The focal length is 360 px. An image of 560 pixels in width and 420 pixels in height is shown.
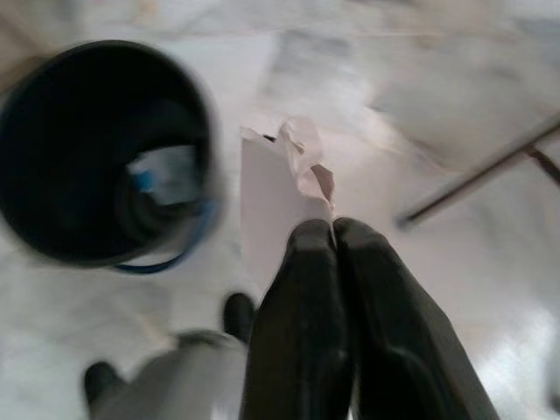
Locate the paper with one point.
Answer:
(171, 174)

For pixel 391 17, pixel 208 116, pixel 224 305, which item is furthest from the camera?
pixel 391 17

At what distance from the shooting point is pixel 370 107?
0.76m

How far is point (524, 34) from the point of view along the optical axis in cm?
81.3

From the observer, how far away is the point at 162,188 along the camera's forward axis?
0.68 meters

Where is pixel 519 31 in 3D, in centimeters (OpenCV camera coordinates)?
(54.9, -40.1, 81.3)

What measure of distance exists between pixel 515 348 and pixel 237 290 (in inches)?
22.13

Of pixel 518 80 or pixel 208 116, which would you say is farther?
pixel 518 80

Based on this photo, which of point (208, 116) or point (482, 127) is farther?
point (482, 127)

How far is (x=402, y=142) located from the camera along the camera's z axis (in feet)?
2.48

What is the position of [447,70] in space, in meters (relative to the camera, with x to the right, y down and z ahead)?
(0.378, -0.305, 0.796)

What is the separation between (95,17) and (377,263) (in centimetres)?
93.7

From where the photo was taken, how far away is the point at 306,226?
8.5 centimetres

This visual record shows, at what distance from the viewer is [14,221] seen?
417 mm

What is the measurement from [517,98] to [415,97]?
241mm

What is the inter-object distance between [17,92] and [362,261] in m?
0.55

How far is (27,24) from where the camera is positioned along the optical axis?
0.78m

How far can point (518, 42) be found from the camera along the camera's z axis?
811 millimetres
